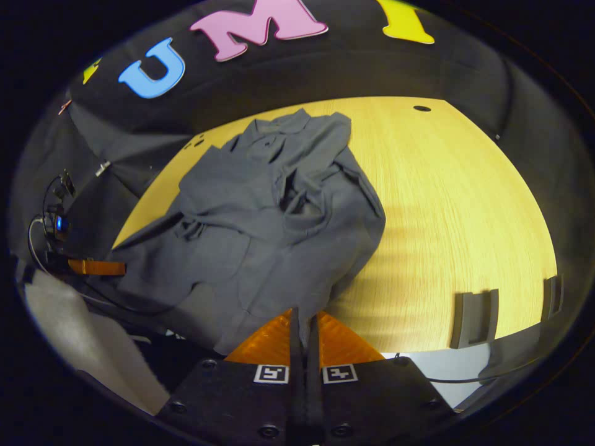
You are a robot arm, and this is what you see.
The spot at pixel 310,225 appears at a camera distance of 0.260 metres.
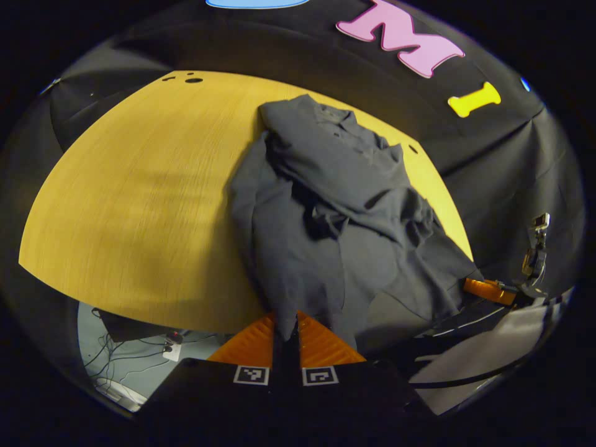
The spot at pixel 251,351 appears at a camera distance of 0.080 metres.
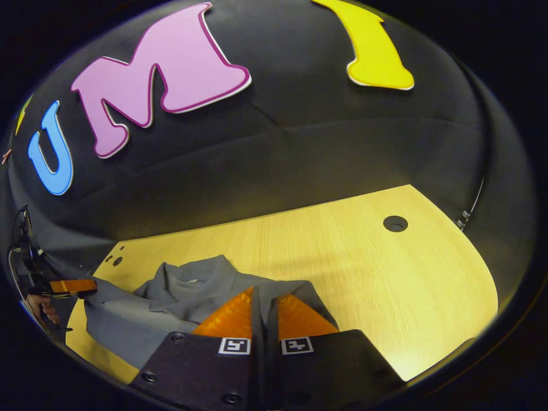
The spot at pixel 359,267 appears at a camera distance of 0.286 metres.
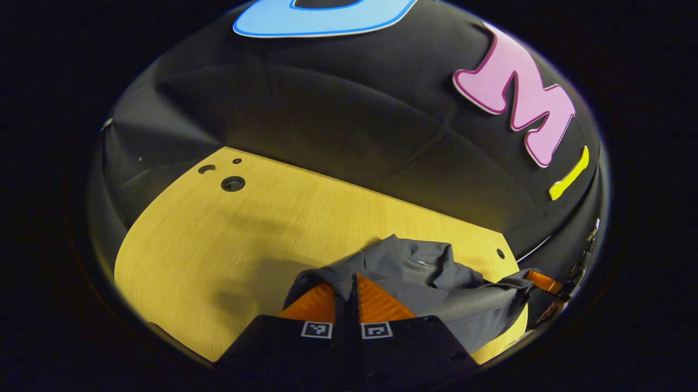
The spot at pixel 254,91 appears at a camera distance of 0.226 metres.
